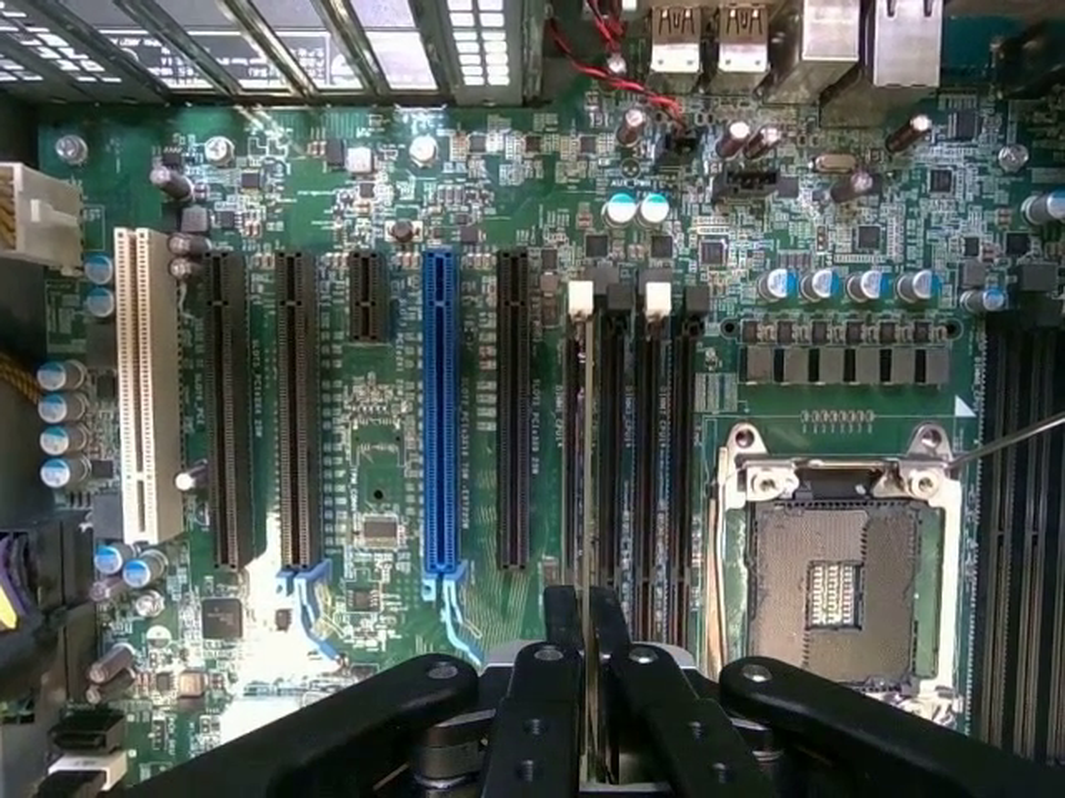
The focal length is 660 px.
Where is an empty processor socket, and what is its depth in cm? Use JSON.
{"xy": [831, 589], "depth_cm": 19.4}
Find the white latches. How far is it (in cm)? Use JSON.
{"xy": [579, 300], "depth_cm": 17.2}
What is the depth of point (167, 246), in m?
0.177
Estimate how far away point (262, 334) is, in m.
0.189
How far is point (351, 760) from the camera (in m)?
0.084
